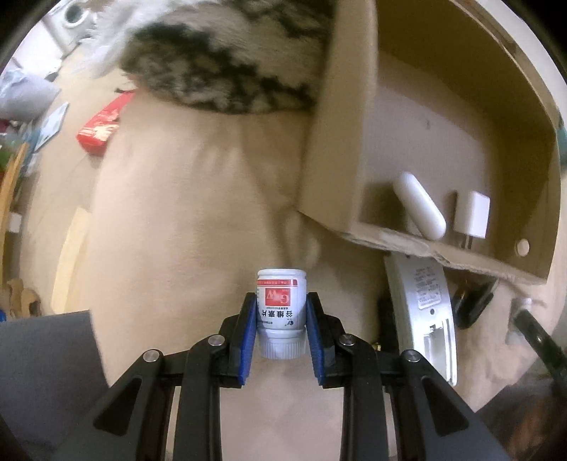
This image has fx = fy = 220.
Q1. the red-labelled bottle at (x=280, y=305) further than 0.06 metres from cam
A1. yes

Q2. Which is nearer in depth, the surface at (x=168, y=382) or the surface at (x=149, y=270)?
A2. surface at (x=168, y=382)

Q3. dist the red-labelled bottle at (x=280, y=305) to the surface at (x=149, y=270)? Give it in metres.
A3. 0.096

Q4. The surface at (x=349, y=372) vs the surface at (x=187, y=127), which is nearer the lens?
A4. surface at (x=349, y=372)

